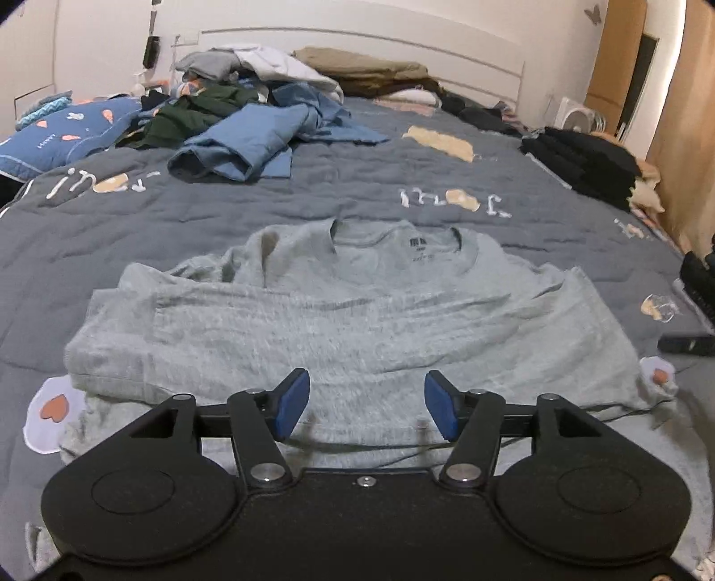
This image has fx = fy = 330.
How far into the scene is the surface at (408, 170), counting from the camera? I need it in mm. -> Roughly 570 millimeters.
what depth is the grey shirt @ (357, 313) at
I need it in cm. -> Its depth is about 25.4 centimeters.
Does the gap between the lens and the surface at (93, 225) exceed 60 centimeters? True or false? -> false
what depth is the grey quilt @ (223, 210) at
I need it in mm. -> The grey quilt @ (223, 210) sits about 355 millimeters away.
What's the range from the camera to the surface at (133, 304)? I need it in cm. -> Its depth is about 19.7 centimeters.
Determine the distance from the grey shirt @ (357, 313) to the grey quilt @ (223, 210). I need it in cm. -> Roughly 22.0 centimeters in a straight line.
